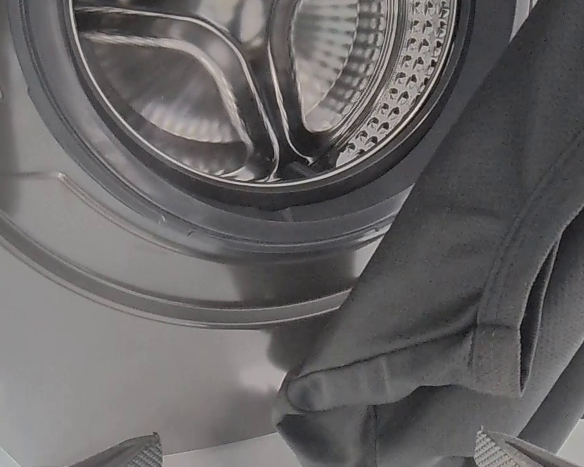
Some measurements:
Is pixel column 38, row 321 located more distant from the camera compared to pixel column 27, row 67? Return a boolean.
True
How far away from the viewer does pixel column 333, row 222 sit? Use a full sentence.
The distance between the lens and pixel column 333, row 222 is 240 mm.
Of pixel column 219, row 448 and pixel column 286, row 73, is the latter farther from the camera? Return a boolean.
True
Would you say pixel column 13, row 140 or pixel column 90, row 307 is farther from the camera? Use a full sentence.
Comparing how far pixel column 13, row 140 and pixel column 90, row 307 are from the camera, the farther is pixel column 90, row 307.
